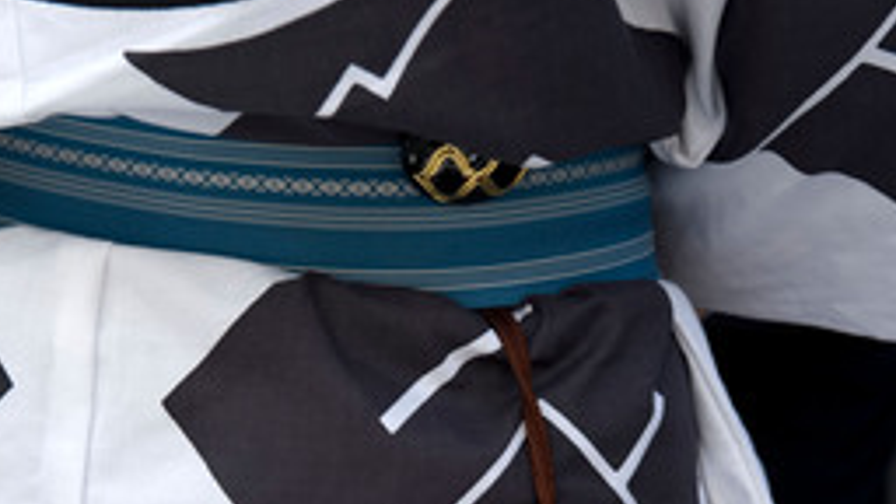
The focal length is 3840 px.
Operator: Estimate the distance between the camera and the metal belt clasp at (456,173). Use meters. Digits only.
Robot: 1.77
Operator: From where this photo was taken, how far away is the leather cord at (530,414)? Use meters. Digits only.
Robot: 1.78
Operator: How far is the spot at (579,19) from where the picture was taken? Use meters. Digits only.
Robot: 1.73
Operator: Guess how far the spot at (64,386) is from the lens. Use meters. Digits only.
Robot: 1.78
